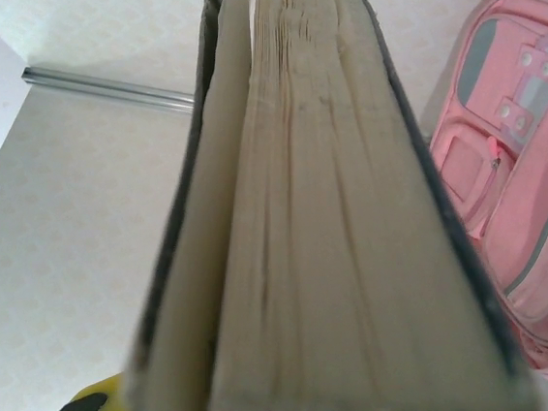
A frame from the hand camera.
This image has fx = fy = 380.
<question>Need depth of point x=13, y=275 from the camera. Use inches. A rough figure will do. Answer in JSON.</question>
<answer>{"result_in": 26}</answer>
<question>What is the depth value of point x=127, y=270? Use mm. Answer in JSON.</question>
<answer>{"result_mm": 704}</answer>
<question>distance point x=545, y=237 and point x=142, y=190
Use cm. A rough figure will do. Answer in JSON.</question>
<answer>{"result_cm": 67}</answer>
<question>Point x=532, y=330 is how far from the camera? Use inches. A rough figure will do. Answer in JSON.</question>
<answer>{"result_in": 14}</answer>
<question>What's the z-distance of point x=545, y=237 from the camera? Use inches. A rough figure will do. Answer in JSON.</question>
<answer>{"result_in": 14}</answer>
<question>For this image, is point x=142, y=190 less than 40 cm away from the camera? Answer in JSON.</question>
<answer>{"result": false}</answer>
